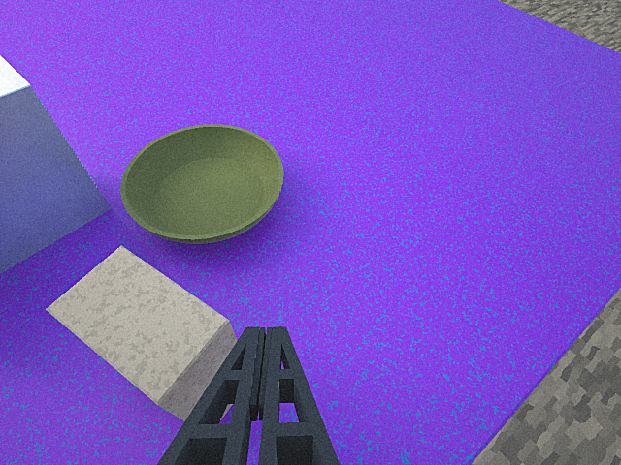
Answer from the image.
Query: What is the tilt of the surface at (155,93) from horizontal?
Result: 0°
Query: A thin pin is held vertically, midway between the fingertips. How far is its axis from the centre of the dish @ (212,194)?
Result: 0.152 m
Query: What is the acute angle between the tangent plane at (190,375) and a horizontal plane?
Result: 89°
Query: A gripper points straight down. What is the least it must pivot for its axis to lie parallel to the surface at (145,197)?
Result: 40°
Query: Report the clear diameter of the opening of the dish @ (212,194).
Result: 0.108 m
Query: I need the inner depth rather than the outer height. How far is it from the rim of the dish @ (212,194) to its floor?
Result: 0.021 m
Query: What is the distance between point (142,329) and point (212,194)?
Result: 0.160 m
